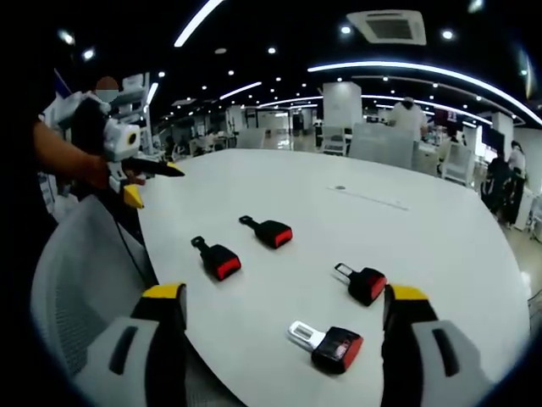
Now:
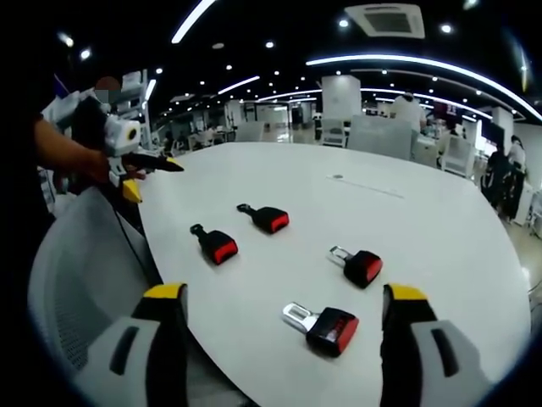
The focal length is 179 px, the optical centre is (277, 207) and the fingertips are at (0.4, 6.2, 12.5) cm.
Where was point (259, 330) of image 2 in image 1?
[264, 348]
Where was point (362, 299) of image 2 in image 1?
[366, 316]
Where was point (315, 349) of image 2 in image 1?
[320, 367]
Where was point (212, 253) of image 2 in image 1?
[214, 268]
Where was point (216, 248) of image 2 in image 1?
[219, 264]
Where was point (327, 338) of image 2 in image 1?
[332, 357]
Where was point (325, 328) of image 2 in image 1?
[330, 347]
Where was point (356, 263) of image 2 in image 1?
[361, 281]
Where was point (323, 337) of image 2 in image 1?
[327, 356]
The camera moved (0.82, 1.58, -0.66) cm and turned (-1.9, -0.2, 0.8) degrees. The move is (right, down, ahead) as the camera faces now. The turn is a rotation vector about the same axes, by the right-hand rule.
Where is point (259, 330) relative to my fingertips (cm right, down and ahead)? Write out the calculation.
Same point in image 1: (264, 348)
Lens distortion: too large to triangulate
Depth ≈ 17.5 cm
Right of the camera ≈ -2.1 cm
Down from the camera ≈ 14.6 cm
Offset = (right, down, depth) − fingertips = (-2.1, 14.6, 17.5) − (0.4, 6.2, 12.5) = (-2.5, 8.4, 5.0) cm
Would the fingertips close on that exact spot? no
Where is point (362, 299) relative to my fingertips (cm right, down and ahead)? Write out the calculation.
Same point in image 1: (366, 316)
Lens distortion: too large to triangulate
Depth ≈ 19.6 cm
Right of the camera ≈ 11.3 cm
Down from the camera ≈ 12.3 cm
Offset = (right, down, depth) − fingertips = (11.3, 12.3, 19.6) − (0.4, 6.2, 12.5) = (10.9, 6.1, 7.1) cm
Would the fingertips close on that exact spot? no
